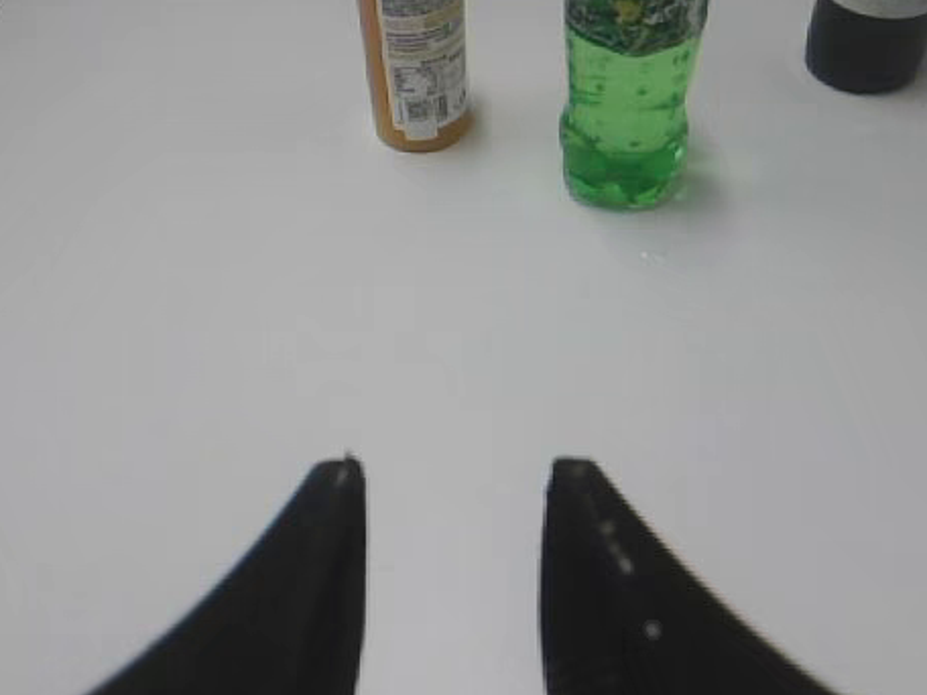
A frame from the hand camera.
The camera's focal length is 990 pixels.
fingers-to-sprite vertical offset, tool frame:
21 mm up
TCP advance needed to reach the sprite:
300 mm
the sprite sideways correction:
78 mm to the right
